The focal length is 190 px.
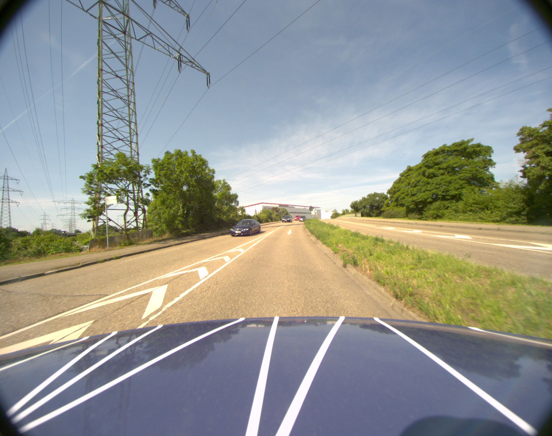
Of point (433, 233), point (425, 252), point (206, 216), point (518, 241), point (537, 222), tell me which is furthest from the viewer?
point (206, 216)

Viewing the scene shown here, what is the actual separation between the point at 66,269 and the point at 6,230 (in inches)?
391

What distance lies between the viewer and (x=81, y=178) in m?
12.4

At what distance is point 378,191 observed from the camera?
1881 inches

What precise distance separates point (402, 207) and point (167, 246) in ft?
110

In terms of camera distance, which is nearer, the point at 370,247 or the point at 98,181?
the point at 370,247

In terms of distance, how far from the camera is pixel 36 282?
21.2 ft

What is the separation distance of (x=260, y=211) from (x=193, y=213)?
57.3 metres

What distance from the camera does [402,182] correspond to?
3474cm

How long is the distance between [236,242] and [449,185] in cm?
2674

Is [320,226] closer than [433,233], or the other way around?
[433,233]

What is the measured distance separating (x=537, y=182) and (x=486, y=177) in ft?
38.9

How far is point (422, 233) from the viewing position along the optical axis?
11955 mm

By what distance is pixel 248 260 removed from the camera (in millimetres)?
7968

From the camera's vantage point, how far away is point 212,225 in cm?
2324

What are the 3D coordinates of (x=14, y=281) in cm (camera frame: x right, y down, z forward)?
(-847, 199, 626)

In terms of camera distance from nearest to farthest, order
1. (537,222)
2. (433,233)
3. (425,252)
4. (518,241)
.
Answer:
(425,252)
(518,241)
(433,233)
(537,222)

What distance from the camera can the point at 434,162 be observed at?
25.8 metres

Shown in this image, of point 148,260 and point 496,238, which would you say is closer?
point 148,260

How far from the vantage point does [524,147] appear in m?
13.5

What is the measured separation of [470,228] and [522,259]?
10.6 metres

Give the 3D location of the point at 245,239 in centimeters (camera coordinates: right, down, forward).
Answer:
(-255, 153, 1569)

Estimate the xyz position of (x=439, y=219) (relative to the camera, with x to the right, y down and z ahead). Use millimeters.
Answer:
(17387, -35, 20791)
